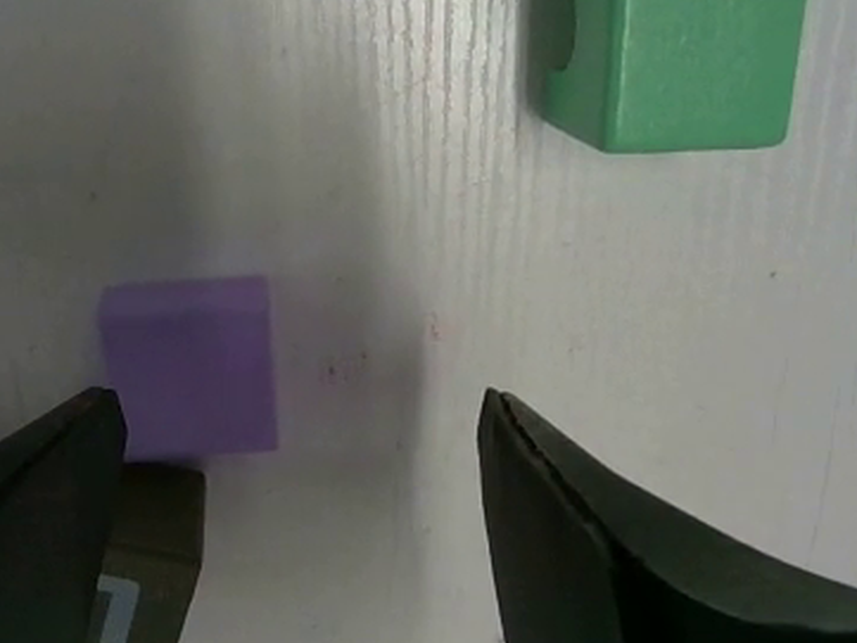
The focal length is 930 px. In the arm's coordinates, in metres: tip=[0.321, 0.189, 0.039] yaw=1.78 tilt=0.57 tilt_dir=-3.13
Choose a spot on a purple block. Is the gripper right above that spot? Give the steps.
Purple block: at (186, 345)
Where the gripper would land: (285, 349)
Gap right in the image ≈ -0.018 m
Gap up in the image ≈ 0.007 m
Image right, in the arm's axes = (cos(yaw), sin(yaw)) = (cos(1.78), sin(1.78)) = (-0.208, 0.978)
Image up, in the arm's axes = (-sin(yaw), cos(yaw)) = (-0.978, -0.208)
Move = gap right * image right + gap up * image up = -0.018 * (-0.208, 0.978) + 0.007 * (-0.978, -0.208) = (-0.003, -0.019) m
Goal = tip + move = (0.321, 0.189) + (-0.003, -0.019) = (0.318, 0.170) m
Distance to move = sqrt((-0.003)^2 + (-0.019)^2) = 0.019 m
Lined up (within 0.02 m)? 0.019 < 0.02, so yes
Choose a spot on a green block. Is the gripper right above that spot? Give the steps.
Green block: at (687, 13)
Where the gripper would land: (285, 349)
Gap right in the image ≈ 0.056 m
Gap up in the image ≈ 0.062 m
Image right, in the arm's axes = (cos(yaw), sin(yaw)) = (cos(1.78), sin(1.78)) = (-0.208, 0.978)
Image up, in the arm's axes = (-sin(yaw), cos(yaw)) = (-0.978, -0.208)
Move = gap right * image right + gap up * image up = 0.056 * (-0.208, 0.978) + 0.062 * (-0.978, -0.208) = (-0.072, 0.042) m
Goal = tip + move = (0.321, 0.189) + (-0.072, 0.042) = (0.249, 0.231) m
Distance to move = sqrt((-0.072)^2 + 0.042^2) = 0.083 m
Lined up (within 0.02 m)? 0.083 >= 0.02, so no
